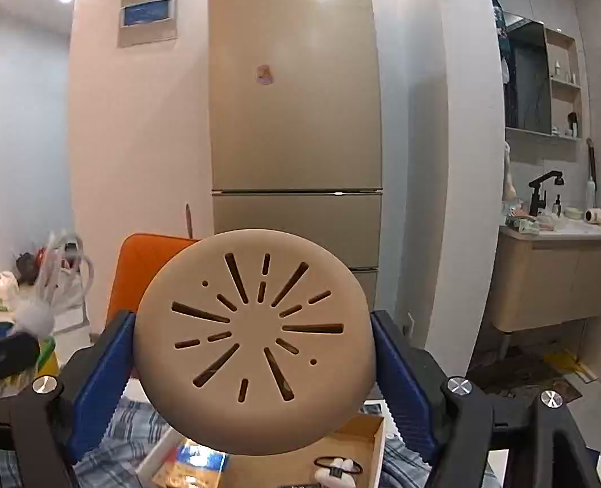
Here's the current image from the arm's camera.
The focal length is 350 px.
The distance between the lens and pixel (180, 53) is 135.0 cm.
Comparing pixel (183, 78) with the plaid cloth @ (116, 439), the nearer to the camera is the plaid cloth @ (116, 439).
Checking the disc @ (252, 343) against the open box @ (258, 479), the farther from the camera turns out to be the open box.
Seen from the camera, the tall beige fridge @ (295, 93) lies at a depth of 94.3 cm.
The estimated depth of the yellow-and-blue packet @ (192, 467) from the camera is 29.8 cm.
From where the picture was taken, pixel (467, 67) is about 98.3 cm away.
